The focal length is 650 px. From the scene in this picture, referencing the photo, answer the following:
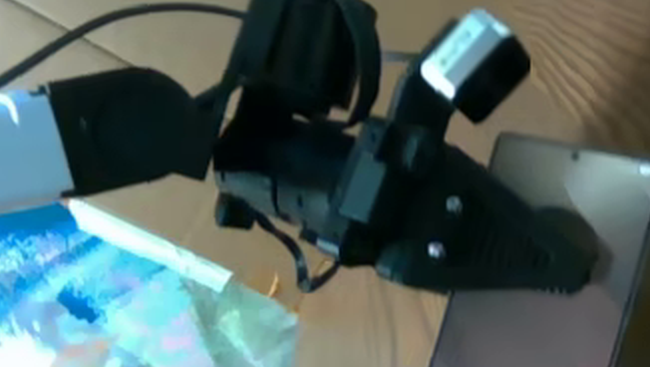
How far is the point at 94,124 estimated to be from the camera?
0.316m

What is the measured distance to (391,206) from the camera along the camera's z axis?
0.908ft

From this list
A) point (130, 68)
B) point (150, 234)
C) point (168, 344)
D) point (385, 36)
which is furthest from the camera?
point (168, 344)

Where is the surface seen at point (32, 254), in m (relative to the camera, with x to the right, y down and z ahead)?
(-0.402, 0.099, 0.943)

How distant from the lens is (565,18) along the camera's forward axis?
53.6 cm

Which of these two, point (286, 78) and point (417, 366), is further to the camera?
point (417, 366)

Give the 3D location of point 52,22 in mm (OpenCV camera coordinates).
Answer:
(-319, -190, 810)

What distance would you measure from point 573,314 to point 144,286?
0.787 metres

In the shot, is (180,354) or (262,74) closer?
(262,74)

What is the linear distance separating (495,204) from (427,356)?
0.725ft

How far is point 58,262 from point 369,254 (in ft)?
2.528

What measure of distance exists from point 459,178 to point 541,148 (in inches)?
1.59

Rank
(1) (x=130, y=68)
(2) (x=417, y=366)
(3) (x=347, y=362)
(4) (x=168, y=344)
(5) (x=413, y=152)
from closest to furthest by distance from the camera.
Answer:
(5) (x=413, y=152) → (1) (x=130, y=68) → (2) (x=417, y=366) → (3) (x=347, y=362) → (4) (x=168, y=344)

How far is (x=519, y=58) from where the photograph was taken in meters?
0.299

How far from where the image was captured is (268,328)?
0.966m

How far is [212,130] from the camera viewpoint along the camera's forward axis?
329mm

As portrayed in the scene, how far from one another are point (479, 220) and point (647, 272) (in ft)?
0.294

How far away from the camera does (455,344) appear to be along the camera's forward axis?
0.284m

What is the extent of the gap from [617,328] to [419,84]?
0.454 ft

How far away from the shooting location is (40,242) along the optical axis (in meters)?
0.937

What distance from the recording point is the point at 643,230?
0.248 m

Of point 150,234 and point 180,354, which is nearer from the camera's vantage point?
point 150,234

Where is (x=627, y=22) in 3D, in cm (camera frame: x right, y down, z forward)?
(20.8, -11.1, 42.8)
